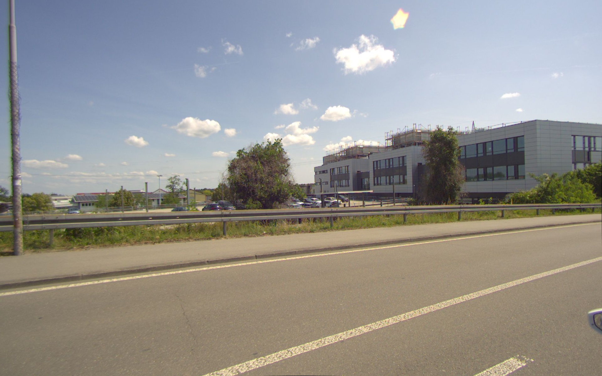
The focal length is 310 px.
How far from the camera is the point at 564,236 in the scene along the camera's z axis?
33.0 feet

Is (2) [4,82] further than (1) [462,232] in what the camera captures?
No

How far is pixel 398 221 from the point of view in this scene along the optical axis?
42.5ft

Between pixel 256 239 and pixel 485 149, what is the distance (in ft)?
190

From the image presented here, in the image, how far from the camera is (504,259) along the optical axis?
6.56m

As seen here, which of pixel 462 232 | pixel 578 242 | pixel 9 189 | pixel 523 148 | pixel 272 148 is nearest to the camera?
pixel 9 189

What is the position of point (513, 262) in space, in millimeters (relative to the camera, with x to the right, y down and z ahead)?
(4362, 1435, 6420)

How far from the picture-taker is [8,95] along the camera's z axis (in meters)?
6.18

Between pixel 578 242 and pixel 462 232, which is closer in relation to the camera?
pixel 578 242

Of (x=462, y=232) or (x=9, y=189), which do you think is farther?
(x=462, y=232)

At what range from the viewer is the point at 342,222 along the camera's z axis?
469 inches

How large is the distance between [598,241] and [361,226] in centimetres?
696

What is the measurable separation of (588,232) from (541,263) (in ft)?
22.9

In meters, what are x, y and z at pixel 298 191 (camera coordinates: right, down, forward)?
(-0.20, 0.05, 12.72)

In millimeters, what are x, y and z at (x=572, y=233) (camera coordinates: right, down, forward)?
(9375, 1465, 10773)

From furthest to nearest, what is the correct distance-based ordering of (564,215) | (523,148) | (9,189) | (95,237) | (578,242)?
(523,148), (564,215), (578,242), (95,237), (9,189)

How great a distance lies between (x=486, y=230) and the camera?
37.8 ft

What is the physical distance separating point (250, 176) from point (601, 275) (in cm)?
1052

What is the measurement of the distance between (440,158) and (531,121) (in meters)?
39.7

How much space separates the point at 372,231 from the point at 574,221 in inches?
478

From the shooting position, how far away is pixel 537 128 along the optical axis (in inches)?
1869

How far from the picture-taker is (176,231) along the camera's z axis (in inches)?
351

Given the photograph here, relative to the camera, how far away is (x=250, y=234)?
9.21m
